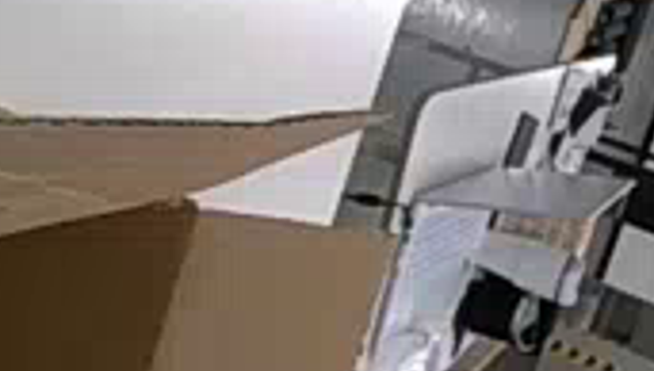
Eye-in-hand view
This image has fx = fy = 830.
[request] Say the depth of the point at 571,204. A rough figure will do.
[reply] Approx. 43 inches.
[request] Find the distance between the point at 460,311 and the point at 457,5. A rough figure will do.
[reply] Approx. 68 inches.
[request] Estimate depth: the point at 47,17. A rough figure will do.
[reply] Approx. 14 inches.
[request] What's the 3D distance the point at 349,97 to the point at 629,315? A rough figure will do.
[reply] Approx. 426 inches.
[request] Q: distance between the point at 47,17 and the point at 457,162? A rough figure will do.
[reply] Approx. 35 inches.
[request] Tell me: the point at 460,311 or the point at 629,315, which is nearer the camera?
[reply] The point at 460,311.
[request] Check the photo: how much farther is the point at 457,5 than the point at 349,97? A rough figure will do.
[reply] Approx. 94 inches.
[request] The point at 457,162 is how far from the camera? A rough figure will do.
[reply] Approx. 47 inches.
